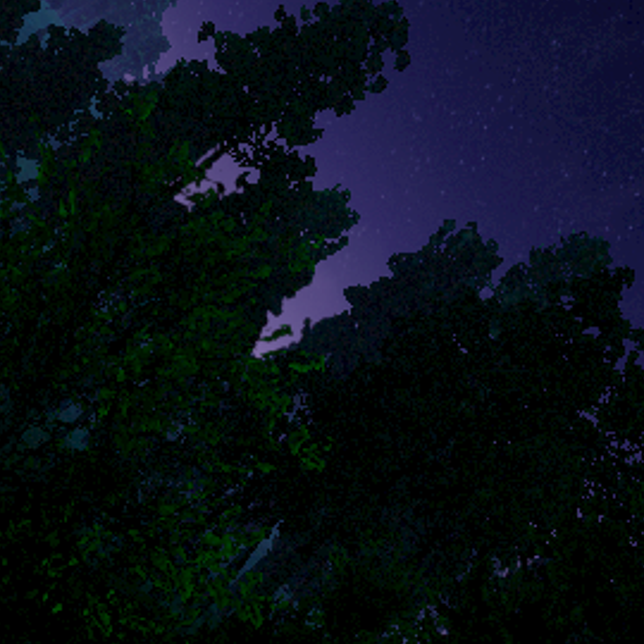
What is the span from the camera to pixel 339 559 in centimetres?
5508

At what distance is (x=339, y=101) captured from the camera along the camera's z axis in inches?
3008

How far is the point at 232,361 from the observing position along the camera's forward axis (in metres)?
14.0

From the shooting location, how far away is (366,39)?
73.9m

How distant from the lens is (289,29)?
7237 centimetres

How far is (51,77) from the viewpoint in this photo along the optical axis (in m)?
74.0
